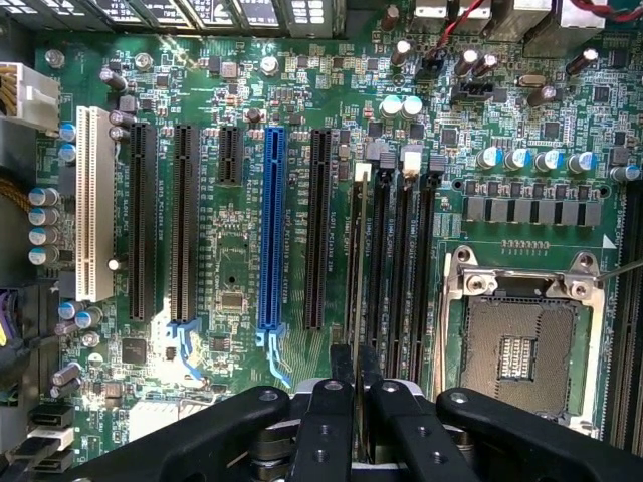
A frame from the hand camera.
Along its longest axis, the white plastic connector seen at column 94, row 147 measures 8.4 cm.
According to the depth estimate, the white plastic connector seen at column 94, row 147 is 16.7 cm from the camera.
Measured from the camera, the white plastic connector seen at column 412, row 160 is 16.1 cm away.
